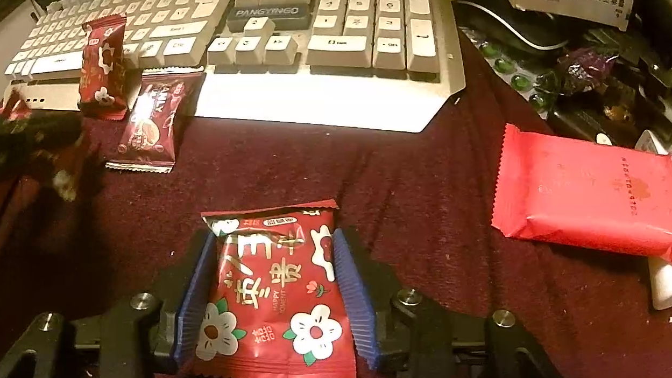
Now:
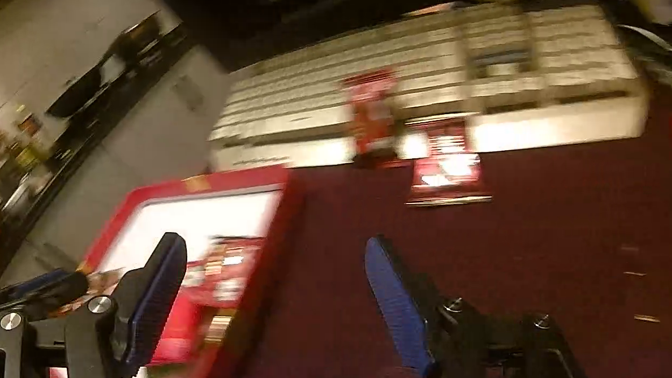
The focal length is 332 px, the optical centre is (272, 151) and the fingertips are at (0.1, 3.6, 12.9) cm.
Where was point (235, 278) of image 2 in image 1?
out of view
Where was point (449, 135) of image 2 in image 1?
[155, 91]
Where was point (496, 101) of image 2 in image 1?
[241, 60]
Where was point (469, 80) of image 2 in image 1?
[212, 32]
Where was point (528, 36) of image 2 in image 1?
out of view
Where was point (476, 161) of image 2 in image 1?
[167, 125]
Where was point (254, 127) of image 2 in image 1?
[30, 65]
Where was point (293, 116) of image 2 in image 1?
[56, 57]
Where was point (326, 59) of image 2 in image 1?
[105, 0]
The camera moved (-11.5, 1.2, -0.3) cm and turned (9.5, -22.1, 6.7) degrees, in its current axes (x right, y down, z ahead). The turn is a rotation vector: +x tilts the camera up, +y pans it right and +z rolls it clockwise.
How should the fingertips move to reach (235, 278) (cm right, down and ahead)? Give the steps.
Same point in image 1: out of view, so can't triangulate
Depth ≈ 20.9 cm
Right of the camera ≈ -2.5 cm
Down from the camera ≈ 8.4 cm
From the fingertips = (right, down, depth) - fingertips = (-2.5, 8.4, 20.9) - (0.1, 3.6, 12.9) = (-2.6, 4.8, 8.0) cm
Between the fingers? no
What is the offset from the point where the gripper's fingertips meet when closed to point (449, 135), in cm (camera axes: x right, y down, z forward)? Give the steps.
Same point in image 1: (155, 91)
Lens distortion: too large to triangulate
Depth ≈ 21.8 cm
Right of the camera ≈ 13.0 cm
Down from the camera ≈ -1.2 cm
From the fingertips = (right, down, depth) - fingertips = (13.0, -1.2, 21.8) - (0.1, 3.6, 12.9) = (12.9, -4.8, 8.9) cm
Between the fingers? no
